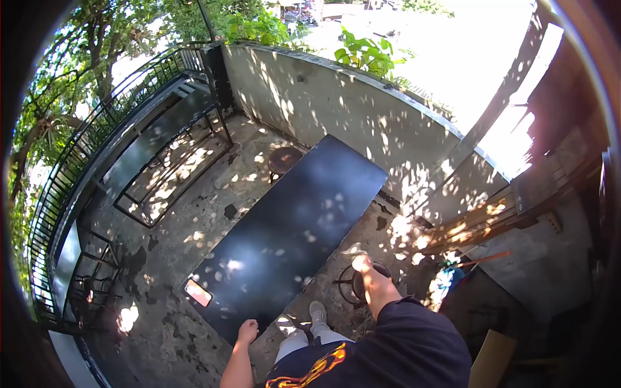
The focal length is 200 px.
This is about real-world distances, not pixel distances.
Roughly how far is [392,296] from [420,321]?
0.714 ft

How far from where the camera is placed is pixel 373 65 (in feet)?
3.53

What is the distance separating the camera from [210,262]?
83.8 centimetres

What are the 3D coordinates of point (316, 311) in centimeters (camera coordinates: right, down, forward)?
(3.6, 80.3, 125.0)

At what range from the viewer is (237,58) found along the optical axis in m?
1.39

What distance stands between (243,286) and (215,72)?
1959mm

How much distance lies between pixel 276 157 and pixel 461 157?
3.988 ft

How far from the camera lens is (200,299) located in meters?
0.74

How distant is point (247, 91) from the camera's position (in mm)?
1713

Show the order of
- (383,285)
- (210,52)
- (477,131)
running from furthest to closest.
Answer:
(210,52) → (477,131) → (383,285)

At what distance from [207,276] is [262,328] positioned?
0.36 metres

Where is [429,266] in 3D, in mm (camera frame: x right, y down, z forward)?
(1038, 602, 1454)

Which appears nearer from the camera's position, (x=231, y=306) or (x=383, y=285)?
(x=383, y=285)

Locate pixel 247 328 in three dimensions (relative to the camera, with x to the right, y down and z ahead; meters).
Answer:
(-0.230, 0.470, 0.579)

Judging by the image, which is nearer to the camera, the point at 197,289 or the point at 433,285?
the point at 197,289

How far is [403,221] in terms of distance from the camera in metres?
1.61

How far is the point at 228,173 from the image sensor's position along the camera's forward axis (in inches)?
71.38

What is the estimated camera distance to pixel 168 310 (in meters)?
1.14

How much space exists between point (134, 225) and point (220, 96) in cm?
167.3

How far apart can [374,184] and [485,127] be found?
2.268 feet

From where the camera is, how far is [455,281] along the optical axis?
1.32m

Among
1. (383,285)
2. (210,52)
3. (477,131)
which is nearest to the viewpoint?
(383,285)

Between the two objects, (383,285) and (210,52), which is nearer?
(383,285)
